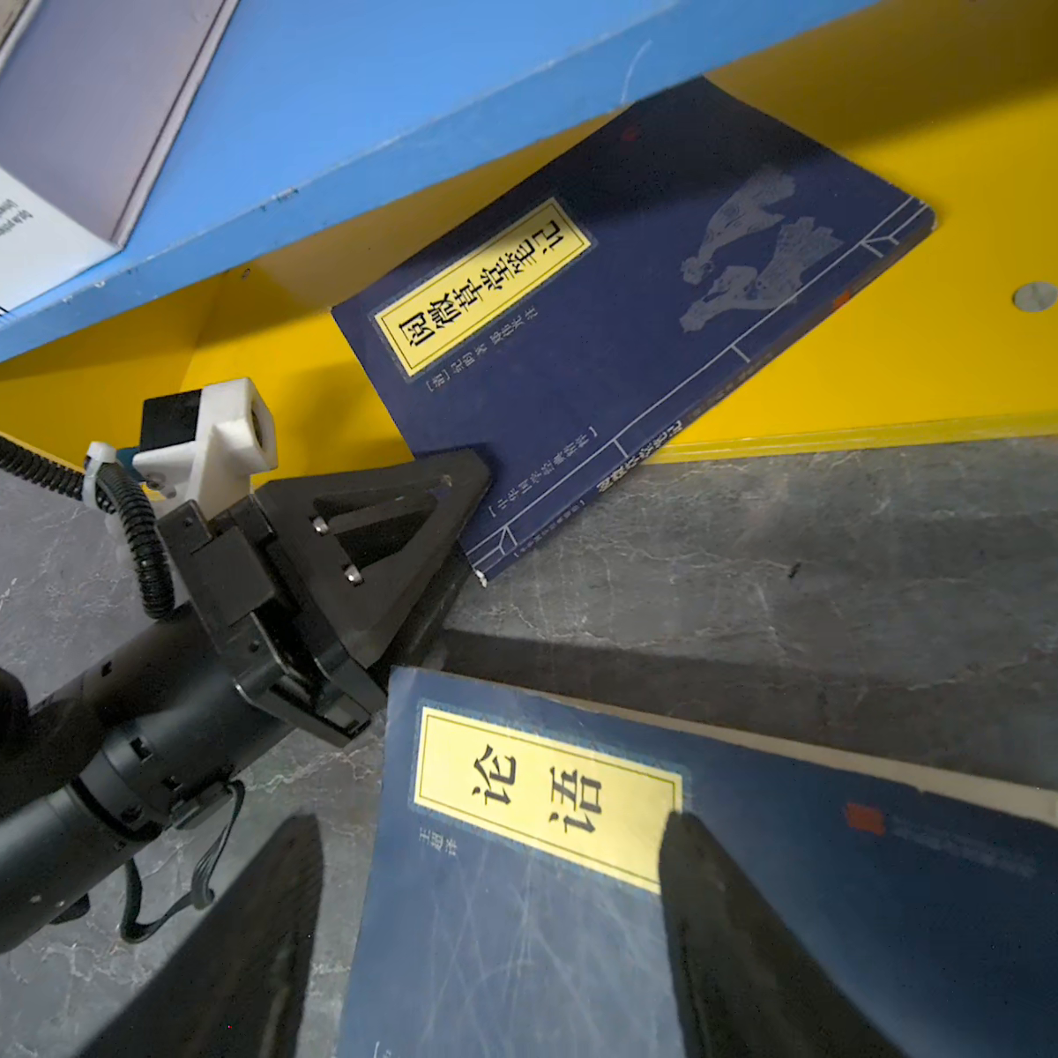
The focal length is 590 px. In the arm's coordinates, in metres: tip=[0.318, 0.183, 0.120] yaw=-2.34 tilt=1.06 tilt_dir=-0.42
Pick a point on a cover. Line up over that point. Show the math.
Cover: at (552, 339)
Where the gripper would land: (645, 847)
Gap right in the image ≈ -0.013 m
Gap up in the image ≈ 0.169 m
Image right, in the arm's axes = (cos(yaw), sin(yaw)) = (cos(-2.34), sin(-2.34)) = (-0.696, -0.718)
Image up, in the arm's axes = (-sin(yaw), cos(yaw)) = (0.718, -0.696)
Move = gap right * image right + gap up * image up = -0.013 * (-0.696, -0.718) + 0.169 * (0.718, -0.696) = (0.130, -0.108) m
Goal = tip + move = (0.318, 0.183) + (0.130, -0.108) = (0.448, 0.075) m
Distance to move = sqrt(0.130^2 + (-0.108)^2) = 0.169 m
Lined up before the move (within 0.02 m)? 0.169 >= 0.02, so no
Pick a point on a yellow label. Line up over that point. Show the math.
Yellow label: at (576, 802)
Where the gripper would land: (645, 847)
Gap right in the image ≈ -0.019 m
Gap up in the image ≈ 0.011 m
Image right, in the arm's axes = (cos(yaw), sin(yaw)) = (cos(-2.34), sin(-2.34)) = (-0.696, -0.718)
Image up, in the arm's axes = (-sin(yaw), cos(yaw)) = (0.718, -0.696)
Move = gap right * image right + gap up * image up = -0.019 * (-0.696, -0.718) + 0.011 * (0.718, -0.696) = (0.021, 0.006) m
Goal = tip + move = (0.318, 0.183) + (0.021, 0.006) = (0.339, 0.189) m
Distance to move = sqrt(0.021^2 + 0.006^2) = 0.022 m
Lined up before the move (within 0.02 m)? 0.022 >= 0.02, so no
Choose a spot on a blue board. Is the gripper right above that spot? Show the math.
Blue board: at (358, 100)
Where the gripper would land: (645, 847)
Gap right in the image ≈ -0.011 m
Gap up in the image ≈ 0.145 m
Image right, in the arm's axes = (cos(yaw), sin(yaw)) = (cos(-2.34), sin(-2.34)) = (-0.696, -0.718)
Image up, in the arm's axes = (-sin(yaw), cos(yaw)) = (0.718, -0.696)
Move = gap right * image right + gap up * image up = -0.011 * (-0.696, -0.718) + 0.145 * (0.718, -0.696) = (0.112, -0.093) m
Goal = tip + move = (0.318, 0.183) + (0.112, -0.093) = (0.430, 0.090) m
Distance to move = sqrt(0.112^2 + (-0.093)^2) = 0.146 m
Lined up (within 0.02 m)? 0.146 >= 0.02, so no
